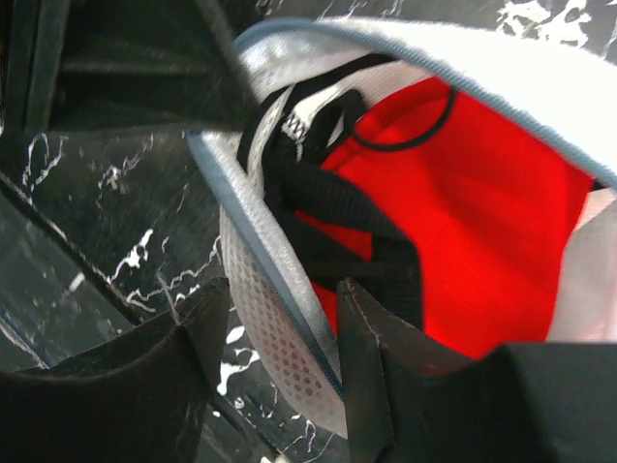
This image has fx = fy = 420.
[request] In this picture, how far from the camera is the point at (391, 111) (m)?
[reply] Roughly 0.184 m.
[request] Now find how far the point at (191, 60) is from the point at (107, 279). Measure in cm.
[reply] They're about 18.0 cm apart.
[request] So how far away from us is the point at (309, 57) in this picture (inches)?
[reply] Its depth is about 5.5 in.
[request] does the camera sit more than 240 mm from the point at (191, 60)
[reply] no
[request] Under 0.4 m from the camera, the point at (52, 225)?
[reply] yes
